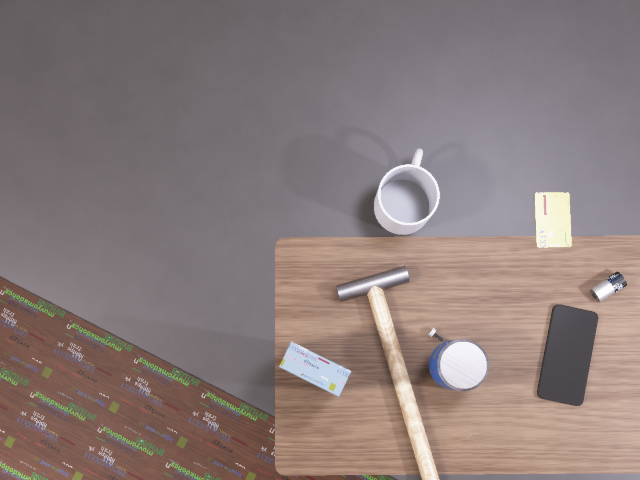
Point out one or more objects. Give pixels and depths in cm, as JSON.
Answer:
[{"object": "mug", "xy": [406, 198], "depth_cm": 155.0}, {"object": "hammer", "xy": [394, 357], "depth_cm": 149.8}]

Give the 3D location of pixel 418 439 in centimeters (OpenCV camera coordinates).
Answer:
(14.7, 29.7, 148.3)

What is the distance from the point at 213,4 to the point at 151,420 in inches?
40.55

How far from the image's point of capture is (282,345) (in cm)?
152.4

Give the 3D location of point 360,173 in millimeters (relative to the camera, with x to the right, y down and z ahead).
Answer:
(63, -104, 1559)

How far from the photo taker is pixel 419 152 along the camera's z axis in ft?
4.832

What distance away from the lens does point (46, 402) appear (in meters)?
2.235

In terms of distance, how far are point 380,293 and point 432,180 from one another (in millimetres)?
192

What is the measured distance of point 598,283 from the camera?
1523 millimetres

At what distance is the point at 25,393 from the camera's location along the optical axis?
7.339ft

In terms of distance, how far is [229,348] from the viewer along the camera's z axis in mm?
1524

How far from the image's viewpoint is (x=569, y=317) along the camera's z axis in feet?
4.999

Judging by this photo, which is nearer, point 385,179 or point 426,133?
point 385,179

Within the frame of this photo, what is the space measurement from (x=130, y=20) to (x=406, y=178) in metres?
0.507

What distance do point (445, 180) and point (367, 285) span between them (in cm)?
21.0

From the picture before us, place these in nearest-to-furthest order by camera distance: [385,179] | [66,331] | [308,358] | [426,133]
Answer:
[308,358]
[385,179]
[426,133]
[66,331]

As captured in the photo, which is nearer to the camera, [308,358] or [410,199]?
[308,358]

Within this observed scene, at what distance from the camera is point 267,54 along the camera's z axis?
158.2cm
